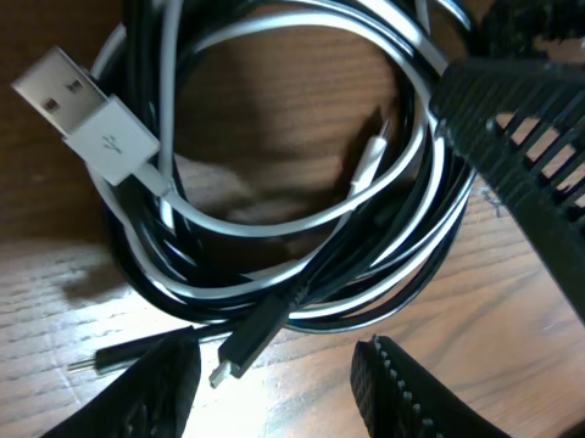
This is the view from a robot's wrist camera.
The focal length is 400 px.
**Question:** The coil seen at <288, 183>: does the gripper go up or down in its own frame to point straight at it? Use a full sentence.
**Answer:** To aim directly at the coil seen at <288, 183>, the end effector must shift, in its own frame, up.

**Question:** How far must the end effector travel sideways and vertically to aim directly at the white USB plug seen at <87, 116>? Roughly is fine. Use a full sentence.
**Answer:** The sideways and vertical offset from the gripper's axis to the white USB plug seen at <87, 116> is 0.04 m to the left and 0.06 m up.

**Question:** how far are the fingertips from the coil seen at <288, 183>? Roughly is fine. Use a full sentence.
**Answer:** The separation between the fingertips and the coil seen at <288, 183> measures 0.06 m.

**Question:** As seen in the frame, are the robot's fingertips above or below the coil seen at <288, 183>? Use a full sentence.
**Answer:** In the frame, the robot's fingertips are below the coil seen at <288, 183>.

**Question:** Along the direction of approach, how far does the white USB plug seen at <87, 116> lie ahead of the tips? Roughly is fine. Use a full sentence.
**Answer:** The approach depth from the fingertips to the white USB plug seen at <87, 116> is about 0.01 m.

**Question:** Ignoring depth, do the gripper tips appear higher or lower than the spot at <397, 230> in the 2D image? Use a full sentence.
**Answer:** In the 2D image, the gripper tips appear lower than the spot at <397, 230>.

